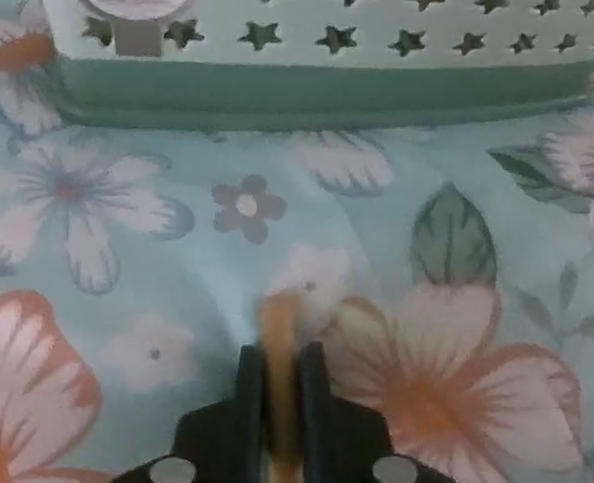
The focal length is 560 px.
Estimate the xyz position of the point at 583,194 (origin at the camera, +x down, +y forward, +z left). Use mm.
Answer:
(-13, 148, -84)

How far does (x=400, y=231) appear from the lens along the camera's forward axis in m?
0.13

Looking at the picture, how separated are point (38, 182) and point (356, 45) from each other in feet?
0.27

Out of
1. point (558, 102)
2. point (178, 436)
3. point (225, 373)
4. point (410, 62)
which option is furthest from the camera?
point (558, 102)

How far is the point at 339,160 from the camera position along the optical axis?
0.14 meters

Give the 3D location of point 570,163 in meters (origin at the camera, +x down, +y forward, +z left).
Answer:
(-0.023, 0.153, -0.083)

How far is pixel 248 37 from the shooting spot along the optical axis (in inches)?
4.81

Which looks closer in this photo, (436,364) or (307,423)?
(307,423)

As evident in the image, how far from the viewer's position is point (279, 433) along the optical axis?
0.10 meters

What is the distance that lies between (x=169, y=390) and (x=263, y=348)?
2.1cm

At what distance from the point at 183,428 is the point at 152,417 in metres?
0.01

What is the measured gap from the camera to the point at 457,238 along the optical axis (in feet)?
0.44

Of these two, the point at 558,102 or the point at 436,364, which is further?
the point at 558,102

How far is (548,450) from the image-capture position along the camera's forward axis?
11.2cm

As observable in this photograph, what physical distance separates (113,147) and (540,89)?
0.12m

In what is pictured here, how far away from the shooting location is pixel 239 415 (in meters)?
0.09

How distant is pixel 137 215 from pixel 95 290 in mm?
21

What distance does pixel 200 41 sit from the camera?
121 millimetres

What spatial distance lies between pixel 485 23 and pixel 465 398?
9.0 cm

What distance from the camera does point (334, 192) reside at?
0.14m

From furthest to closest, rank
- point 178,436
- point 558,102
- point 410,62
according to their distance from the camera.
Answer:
point 558,102 > point 410,62 > point 178,436

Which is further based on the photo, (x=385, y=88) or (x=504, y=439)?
(x=385, y=88)

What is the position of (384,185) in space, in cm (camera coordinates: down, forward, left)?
(-1.4, 13.9, -2.2)
